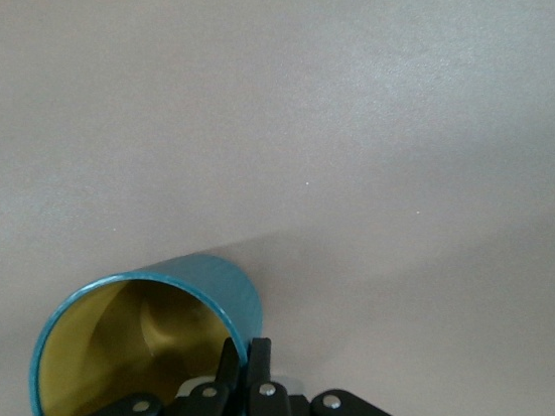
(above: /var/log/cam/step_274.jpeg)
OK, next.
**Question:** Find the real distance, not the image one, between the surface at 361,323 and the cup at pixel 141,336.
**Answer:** Around 12.7 cm.

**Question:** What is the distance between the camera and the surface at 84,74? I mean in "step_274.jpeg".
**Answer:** Around 22.4 cm.

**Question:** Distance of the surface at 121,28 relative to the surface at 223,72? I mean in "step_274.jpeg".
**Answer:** Around 6.3 cm.

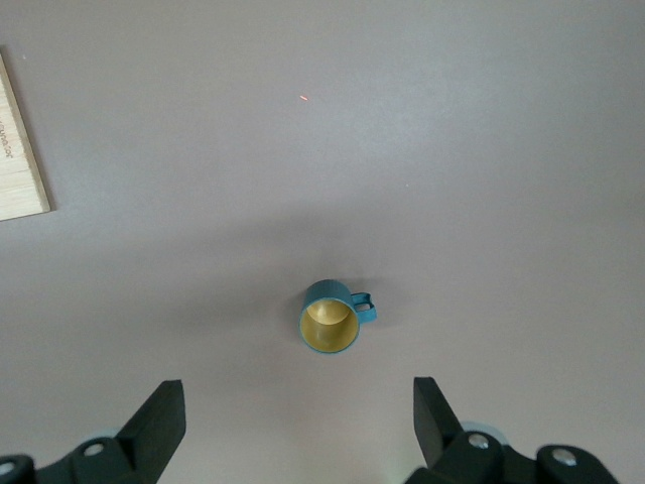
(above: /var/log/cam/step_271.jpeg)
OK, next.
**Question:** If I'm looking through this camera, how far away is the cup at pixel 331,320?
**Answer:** Around 60.8 cm.

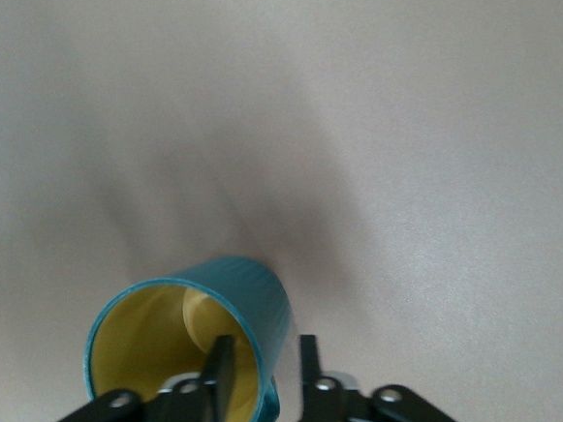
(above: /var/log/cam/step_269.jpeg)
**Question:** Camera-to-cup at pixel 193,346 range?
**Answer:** Around 22.9 cm.

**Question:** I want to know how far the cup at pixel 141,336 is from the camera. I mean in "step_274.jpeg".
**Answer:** Around 20.7 cm.

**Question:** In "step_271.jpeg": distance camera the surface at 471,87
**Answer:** Around 54.1 cm.

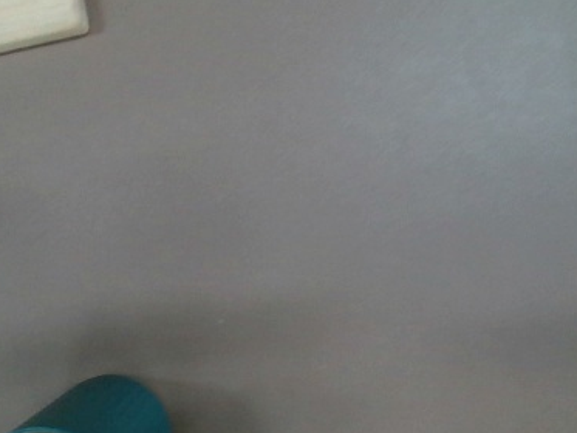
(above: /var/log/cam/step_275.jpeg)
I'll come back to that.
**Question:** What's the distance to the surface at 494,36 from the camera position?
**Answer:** Around 34.7 cm.

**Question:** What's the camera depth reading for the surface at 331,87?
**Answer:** Around 35.4 cm.

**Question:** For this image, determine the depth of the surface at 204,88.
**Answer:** Around 35.8 cm.

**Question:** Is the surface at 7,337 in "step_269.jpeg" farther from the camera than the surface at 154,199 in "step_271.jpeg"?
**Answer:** No.

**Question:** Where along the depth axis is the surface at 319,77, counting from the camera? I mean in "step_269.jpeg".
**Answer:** Around 23.9 cm.

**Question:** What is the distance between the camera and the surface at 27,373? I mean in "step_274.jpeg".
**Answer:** Around 23.5 cm.

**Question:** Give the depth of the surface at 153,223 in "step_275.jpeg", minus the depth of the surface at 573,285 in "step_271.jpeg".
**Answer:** -23.2 cm.

